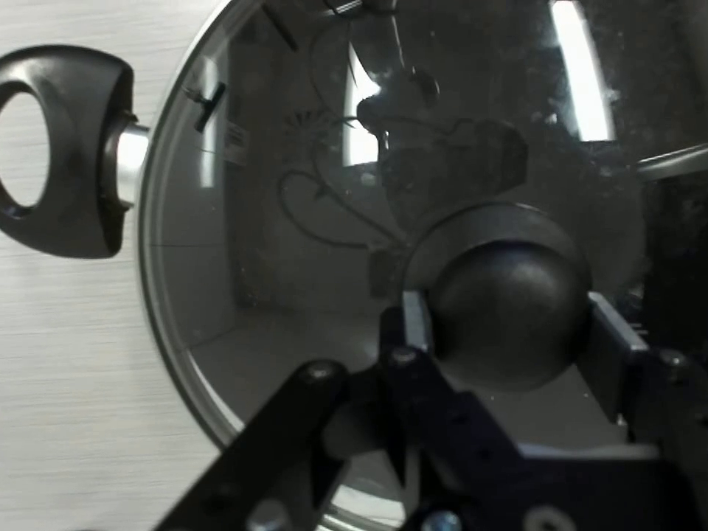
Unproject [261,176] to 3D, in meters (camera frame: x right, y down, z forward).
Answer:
(-0.032, -0.031, 0.194)

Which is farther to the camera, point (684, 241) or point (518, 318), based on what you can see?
point (684, 241)

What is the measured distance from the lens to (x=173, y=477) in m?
0.391

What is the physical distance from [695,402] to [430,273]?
0.240 feet

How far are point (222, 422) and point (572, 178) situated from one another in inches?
6.40

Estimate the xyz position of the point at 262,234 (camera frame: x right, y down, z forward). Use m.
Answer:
(-0.033, -0.011, 0.199)

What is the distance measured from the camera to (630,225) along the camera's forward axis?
0.598 ft

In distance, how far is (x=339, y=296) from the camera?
202 millimetres

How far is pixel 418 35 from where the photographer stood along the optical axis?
6.94 inches

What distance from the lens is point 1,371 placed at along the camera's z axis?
0.380m

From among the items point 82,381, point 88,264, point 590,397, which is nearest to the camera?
point 590,397

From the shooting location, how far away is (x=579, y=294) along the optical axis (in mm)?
144

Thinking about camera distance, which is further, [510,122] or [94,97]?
[94,97]

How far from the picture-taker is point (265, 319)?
0.209 meters

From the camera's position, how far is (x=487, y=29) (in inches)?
6.82

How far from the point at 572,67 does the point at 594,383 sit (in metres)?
0.102

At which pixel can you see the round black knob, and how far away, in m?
[510, 295], 0.142 m

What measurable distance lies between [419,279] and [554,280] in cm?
3.8
